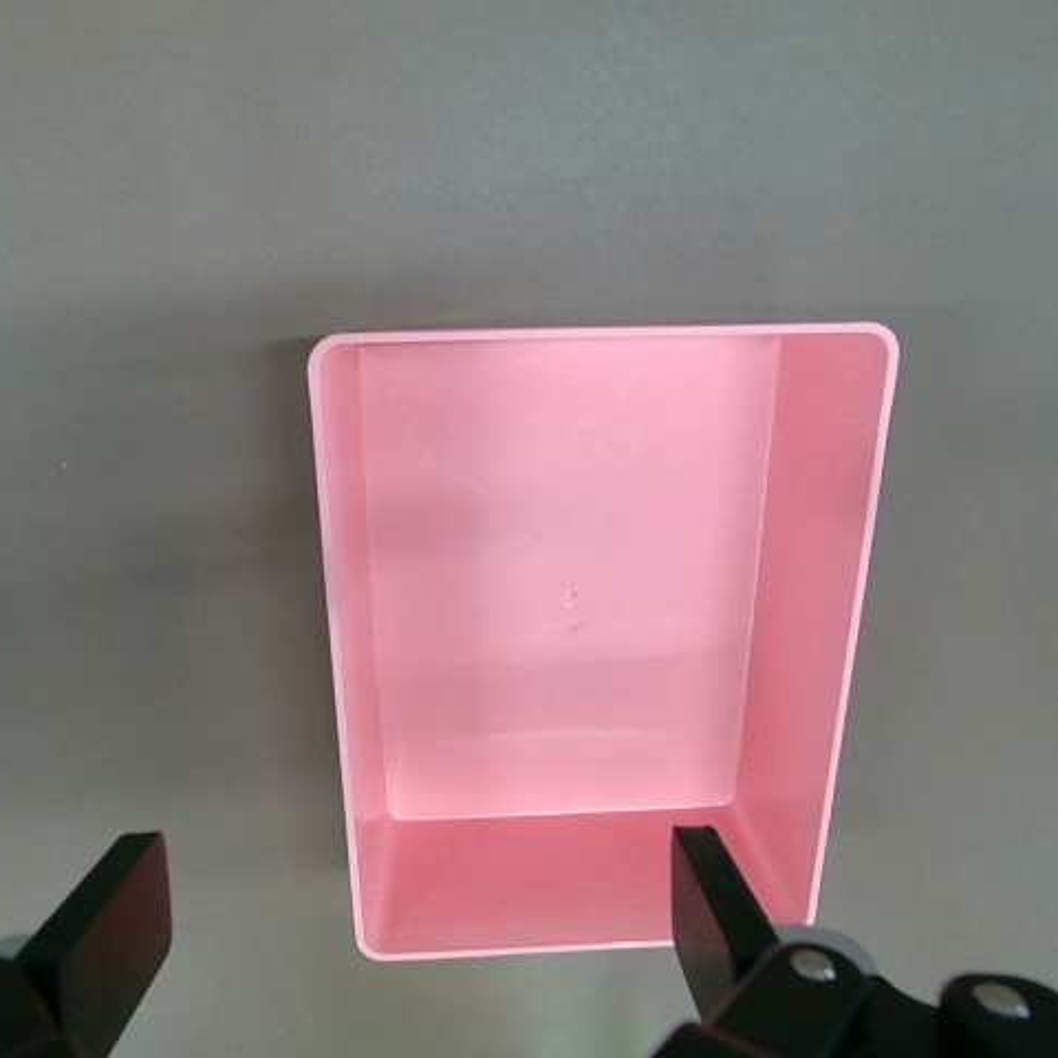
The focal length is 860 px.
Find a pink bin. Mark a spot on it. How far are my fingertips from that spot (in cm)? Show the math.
Where the fingertips would meet: at (420, 843), depth ≈ 16.4 cm
Pink bin: at (596, 534), depth ≈ 47.3 cm
Ahead = object depth - fingertip depth = 47.3 - 16.4 = 30.9 cm
Right of the fingertips ≈ 7.7 cm
Down from the fingertips ≈ -5.9 cm
Straight-line distance = √(ahead² + right² + down²) = √(30.9² + 7.7² + (-5.9)²) = 32.4 cm
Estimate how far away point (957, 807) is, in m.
0.549
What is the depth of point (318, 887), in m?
0.549
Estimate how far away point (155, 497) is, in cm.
45.7
